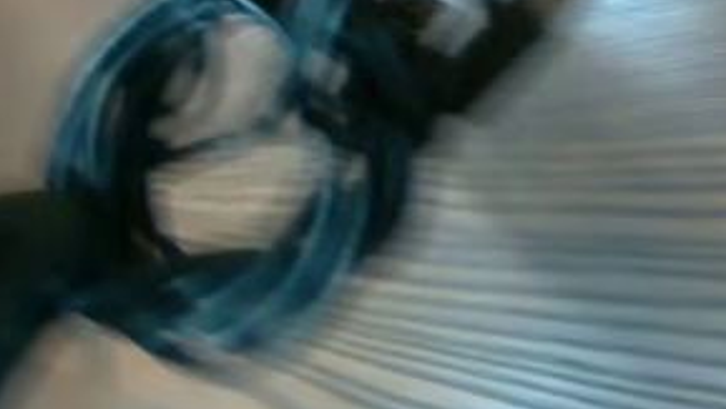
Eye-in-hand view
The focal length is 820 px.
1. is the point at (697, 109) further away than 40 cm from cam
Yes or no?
No.
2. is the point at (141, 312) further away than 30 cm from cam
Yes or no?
No.
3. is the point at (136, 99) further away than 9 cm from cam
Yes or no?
Yes.
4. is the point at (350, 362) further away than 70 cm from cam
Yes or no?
No.
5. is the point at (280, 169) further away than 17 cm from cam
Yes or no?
Yes.
